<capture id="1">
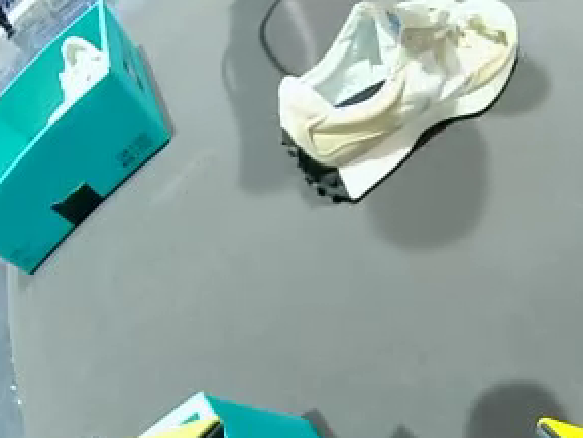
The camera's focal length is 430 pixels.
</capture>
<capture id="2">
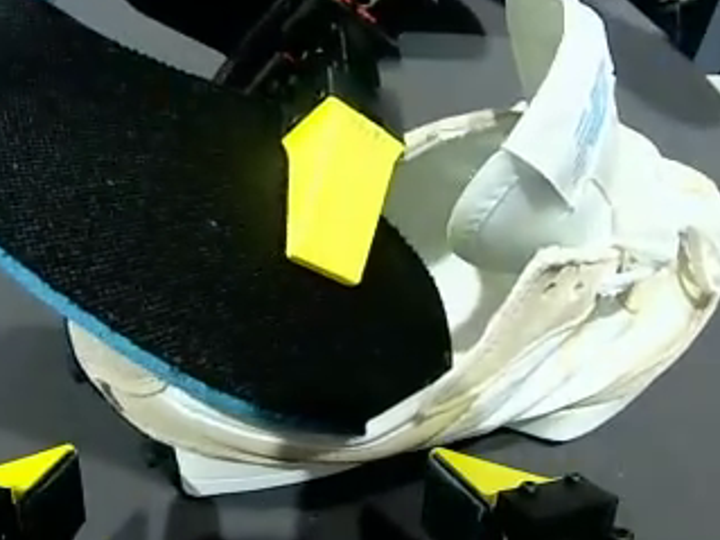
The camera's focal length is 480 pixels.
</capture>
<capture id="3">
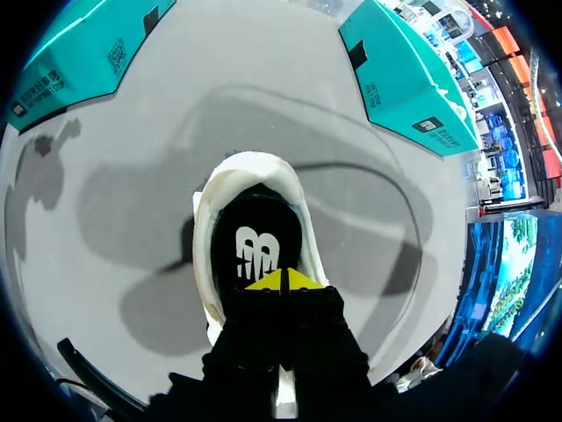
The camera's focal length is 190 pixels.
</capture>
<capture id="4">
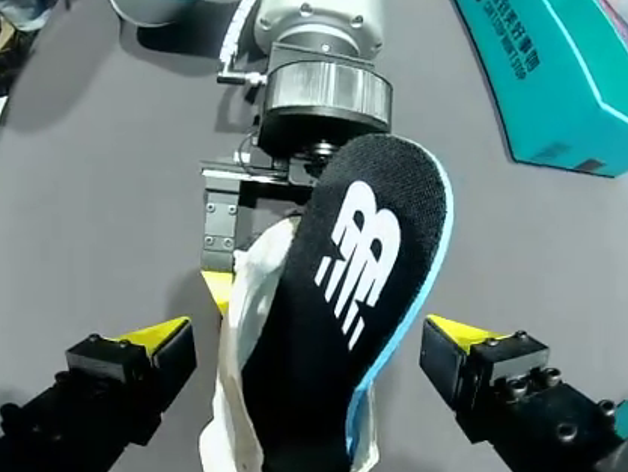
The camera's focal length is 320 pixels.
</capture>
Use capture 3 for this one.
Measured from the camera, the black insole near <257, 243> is 11 centimetres away.
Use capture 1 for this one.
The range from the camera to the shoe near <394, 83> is 33 centimetres.
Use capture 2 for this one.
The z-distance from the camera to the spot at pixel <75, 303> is 7 centimetres.
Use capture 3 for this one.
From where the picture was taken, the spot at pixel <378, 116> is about 26 centimetres away.
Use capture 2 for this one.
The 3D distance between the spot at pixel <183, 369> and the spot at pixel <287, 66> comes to 11 centimetres.
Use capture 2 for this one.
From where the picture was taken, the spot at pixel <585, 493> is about 8 centimetres away.
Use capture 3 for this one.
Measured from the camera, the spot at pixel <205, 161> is 18 centimetres away.
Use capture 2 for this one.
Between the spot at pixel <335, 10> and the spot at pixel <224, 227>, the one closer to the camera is the spot at pixel <224, 227>.
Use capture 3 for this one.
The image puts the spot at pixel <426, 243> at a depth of 32 centimetres.
